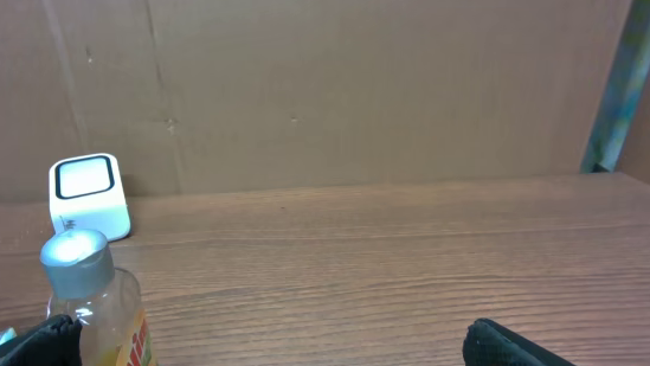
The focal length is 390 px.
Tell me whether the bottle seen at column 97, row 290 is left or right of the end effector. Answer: left
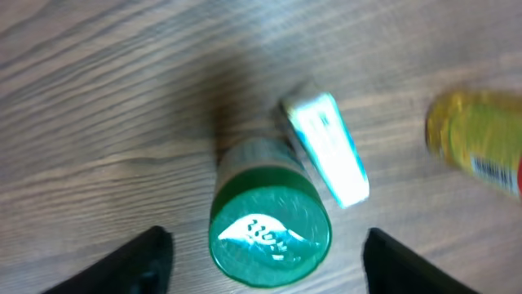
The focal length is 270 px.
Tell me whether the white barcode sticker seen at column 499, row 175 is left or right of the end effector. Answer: right
